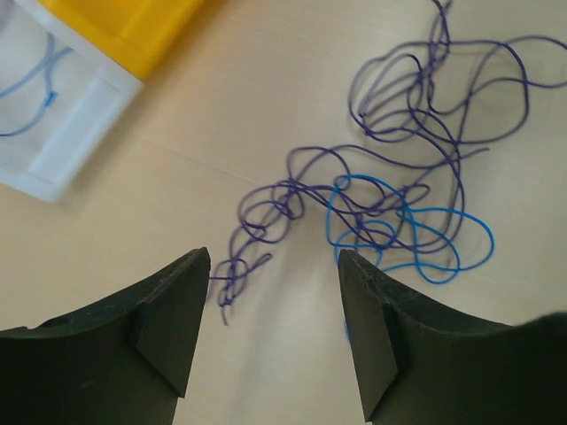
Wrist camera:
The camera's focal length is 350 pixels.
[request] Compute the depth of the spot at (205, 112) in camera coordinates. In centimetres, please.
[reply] Approximately 27.7 cm
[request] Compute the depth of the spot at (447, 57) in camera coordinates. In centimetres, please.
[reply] Approximately 24.0 cm
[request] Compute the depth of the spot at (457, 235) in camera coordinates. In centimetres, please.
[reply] Approximately 23.9 cm
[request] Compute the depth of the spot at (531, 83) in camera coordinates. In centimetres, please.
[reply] Approximately 23.0 cm
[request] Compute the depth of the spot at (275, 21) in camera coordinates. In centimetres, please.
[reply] Approximately 26.5 cm
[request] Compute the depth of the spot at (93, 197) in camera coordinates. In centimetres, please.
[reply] Approximately 29.7 cm
